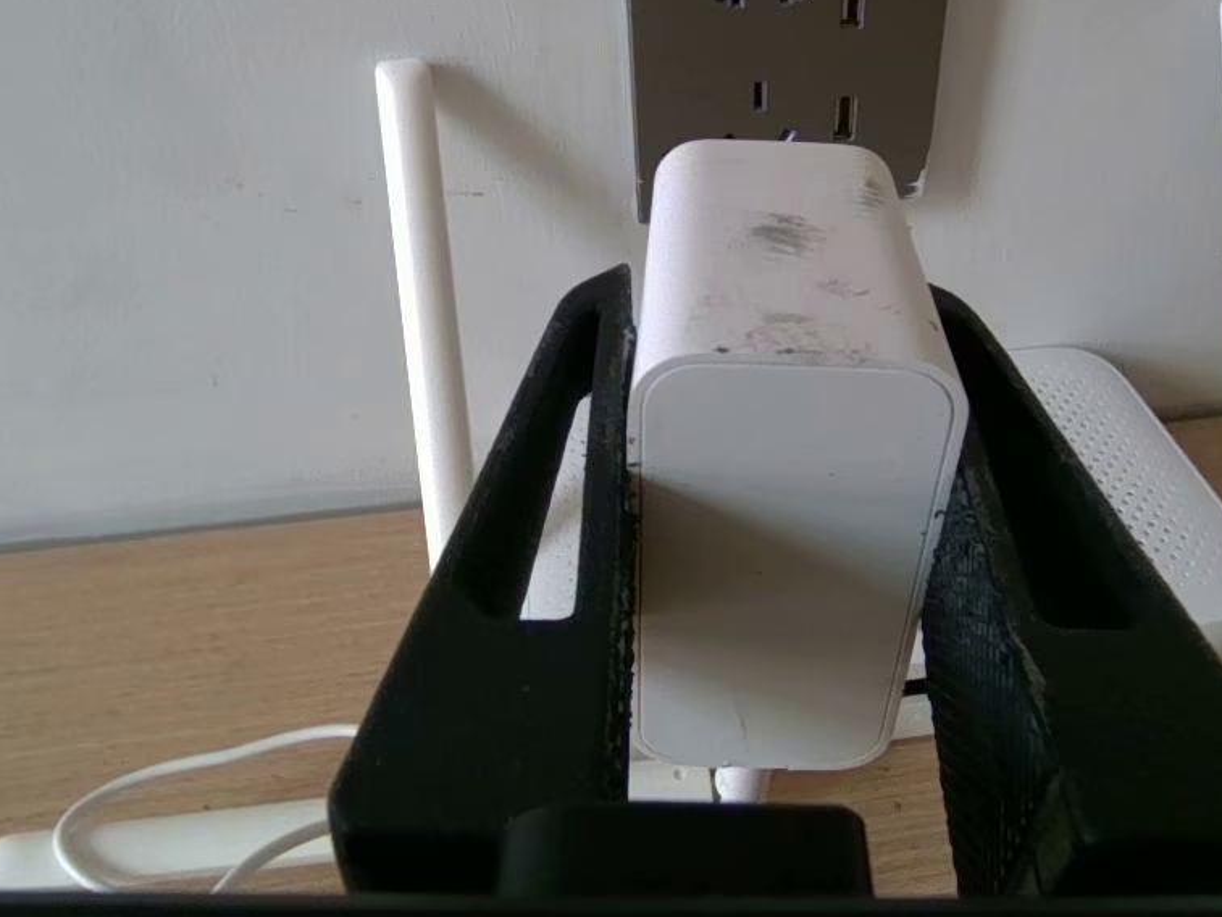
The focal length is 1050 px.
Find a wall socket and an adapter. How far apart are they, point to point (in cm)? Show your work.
Wall socket: pixel (795, 34), depth ≈ 28.4 cm
Adapter: pixel (795, 468), depth ≈ 9.5 cm
Gap in the image plane ≈ 10.0 cm
Depth gap = 28.4 - 9.5 = 18.9 cm
Straight-line distance = √(gap in the image plane² + depth gap²) = √(10.0² + 18.9²) = 21.4 cm
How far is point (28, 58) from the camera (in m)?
0.269
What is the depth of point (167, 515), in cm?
35.3
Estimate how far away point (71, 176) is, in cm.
28.7
